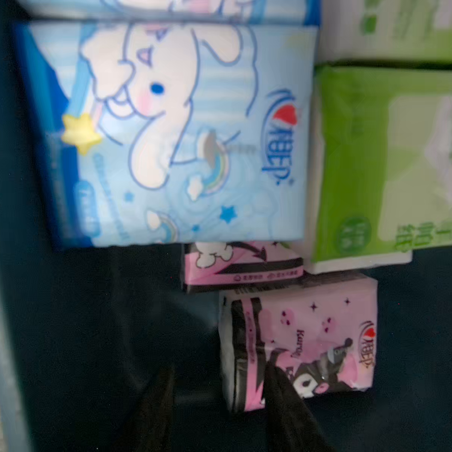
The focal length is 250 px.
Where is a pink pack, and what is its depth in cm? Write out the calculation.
Position in the image: (306, 328)
Opposite edges: (291, 286), (311, 396)
Apparent size = sqrt((311 - 291)**2 + (396 - 286)**2) = 112 px
Actual size ~ 4.8 cm
Distance = focal length * actual size / apparent size = 250 * 4.8 / 112 = 10.7 cm
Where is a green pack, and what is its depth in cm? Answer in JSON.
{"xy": [409, 153], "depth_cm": 7.7}
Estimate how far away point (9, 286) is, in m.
0.054
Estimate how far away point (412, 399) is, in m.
0.115
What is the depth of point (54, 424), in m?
0.068
